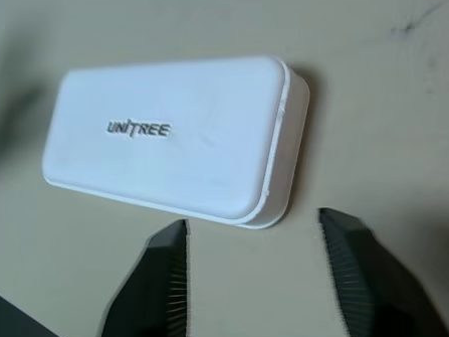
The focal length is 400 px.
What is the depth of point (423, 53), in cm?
19.9
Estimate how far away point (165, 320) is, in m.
0.08
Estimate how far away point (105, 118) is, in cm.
29.9
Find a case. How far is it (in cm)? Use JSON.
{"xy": [177, 141], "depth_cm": 24.9}
